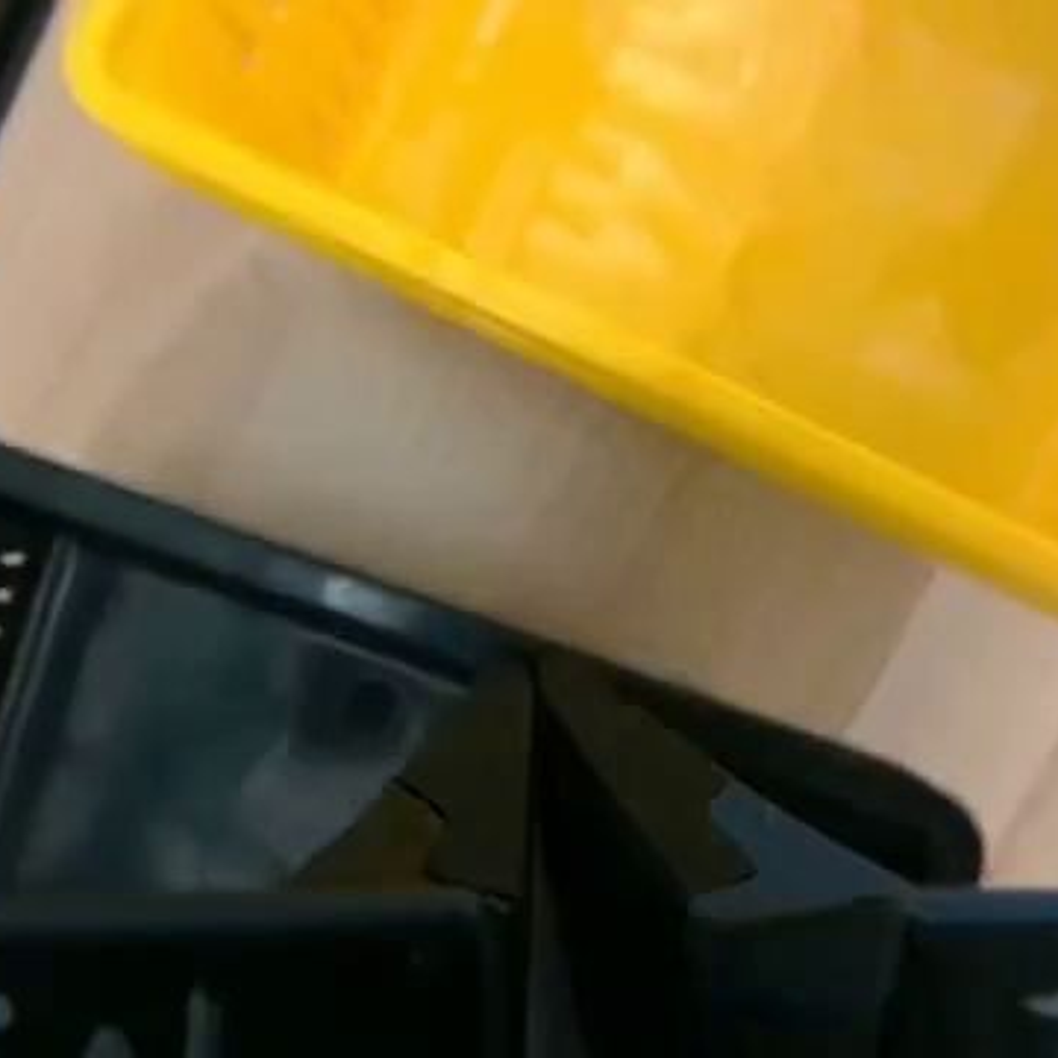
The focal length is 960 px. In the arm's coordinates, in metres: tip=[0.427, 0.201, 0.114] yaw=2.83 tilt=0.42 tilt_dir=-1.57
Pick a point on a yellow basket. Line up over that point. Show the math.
Yellow basket: pixel (753, 204)
Going straight down, the gripper lands at: (550, 644)
Error right in the image ~ 0.045 m
Error up in the image ~ 0.095 m
Image right, in the arm's axes = (cos(yaw), sin(yaw)) = (cos(2.83), sin(2.83)) = (-0.952, 0.307)
Image up, in the arm's axes = (-sin(yaw), cos(yaw)) = (-0.307, -0.952)
Move = error right * image right + error up * image up = 0.045 * (-0.952, 0.307) + 0.095 * (-0.307, -0.952) = (-0.072, -0.077) m
Target = tip + move = (0.427, 0.201) + (-0.072, -0.077) = (0.355, 0.124) m
Length of the move = sqrt((-0.072)**2 + (-0.077)**2) = 0.105 m
Lined up before moving (within 0.02 m)? 0.105 >= 0.02, so no
